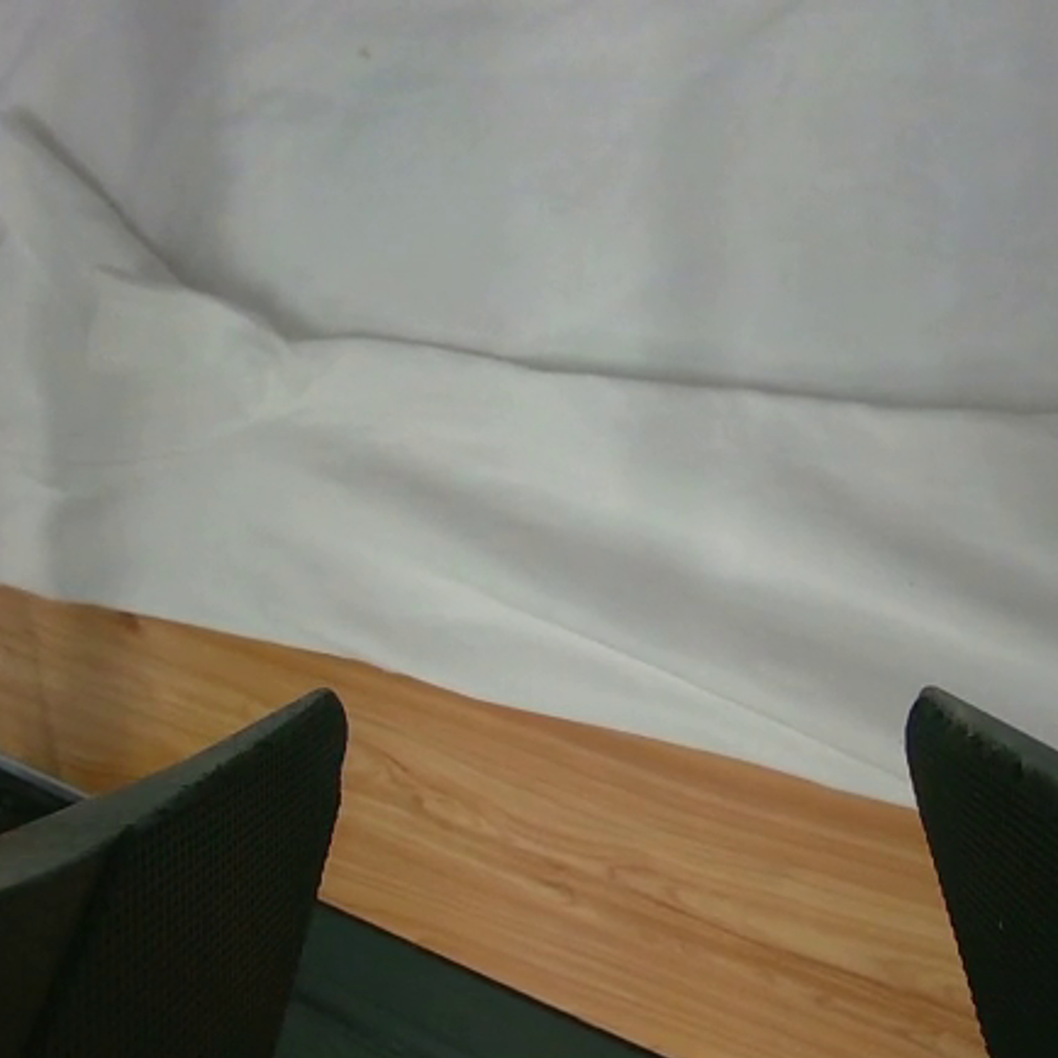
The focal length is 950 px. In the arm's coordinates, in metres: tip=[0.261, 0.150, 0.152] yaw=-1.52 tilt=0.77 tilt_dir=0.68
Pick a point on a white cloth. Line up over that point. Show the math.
White cloth: pixel (676, 371)
Where the gripper would land: (874, 540)
Offset right in the picture ~ -0.062 m
Offset up in the picture ~ 0.045 m
Picture right, in the arm's axes = (cos(yaw), sin(yaw)) = (cos(-1.52), sin(-1.52)) = (0.051, -0.999)
Picture up, in the arm's axes = (-sin(yaw), cos(yaw)) = (0.999, 0.051)
Move = offset right * picture right + offset up * picture up = -0.062 * (0.051, -0.999) + 0.045 * (0.999, 0.051) = (0.042, 0.064) m
New position = tip + move = (0.261, 0.150) + (0.042, 0.064) = (0.303, 0.214) m
Length of the move = sqrt(0.042**2 + 0.064**2) = 0.077 m
Lined up before moving (within 0.02 m)? 0.077 >= 0.02, so no
